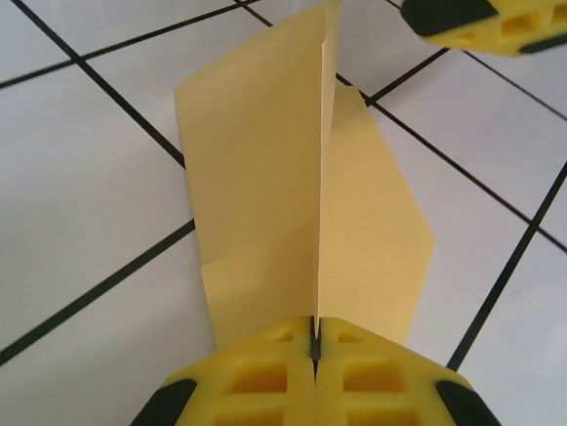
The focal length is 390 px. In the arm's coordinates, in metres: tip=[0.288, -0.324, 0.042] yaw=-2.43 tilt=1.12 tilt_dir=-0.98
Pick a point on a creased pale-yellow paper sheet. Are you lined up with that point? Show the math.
Creased pale-yellow paper sheet: at (310, 224)
Spot straight below the gripper: (289, 370)
Offset right in the image ≈ 0.005 m
Offset up in the image ≈ 0.052 m
Image right, in the arm's axes = (cos(yaw), sin(yaw)) = (cos(-2.43), sin(-2.43)) = (-0.757, -0.653)
Image up, in the arm's axes = (-sin(yaw), cos(yaw)) = (0.653, -0.757)
Move = offset right × image right + offset up × image up = 0.005 × (-0.757, -0.653) + 0.052 × (0.653, -0.757) = (0.030, -0.043) m
New position = tip + move = (0.288, -0.324) + (0.030, -0.043) = (0.318, -0.367) m
Length of the move = √(0.030² + (-0.043)²) = 0.052 m
Lined up (within 0.02 m)? 0.052 ≥ 0.02, so no
